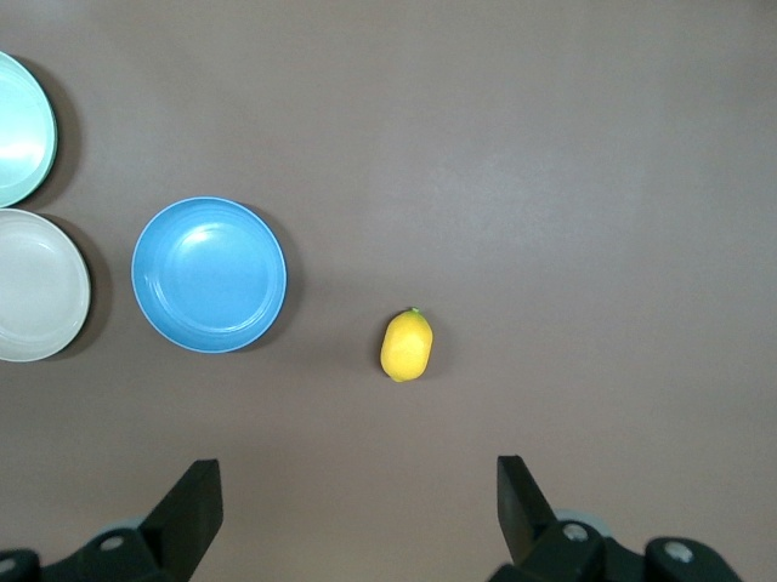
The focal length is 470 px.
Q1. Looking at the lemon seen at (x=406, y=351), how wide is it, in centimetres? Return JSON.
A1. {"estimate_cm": 5.7}

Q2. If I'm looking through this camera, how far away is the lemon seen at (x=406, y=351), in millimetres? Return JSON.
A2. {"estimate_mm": 555}

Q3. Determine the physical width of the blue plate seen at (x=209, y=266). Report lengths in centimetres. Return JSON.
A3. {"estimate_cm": 20.1}

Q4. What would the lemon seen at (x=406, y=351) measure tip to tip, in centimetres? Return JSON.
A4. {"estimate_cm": 9.2}

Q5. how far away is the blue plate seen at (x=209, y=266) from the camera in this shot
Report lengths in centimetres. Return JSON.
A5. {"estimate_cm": 61.3}

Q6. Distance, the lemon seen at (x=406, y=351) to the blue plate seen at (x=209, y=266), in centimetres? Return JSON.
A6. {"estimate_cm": 28.2}

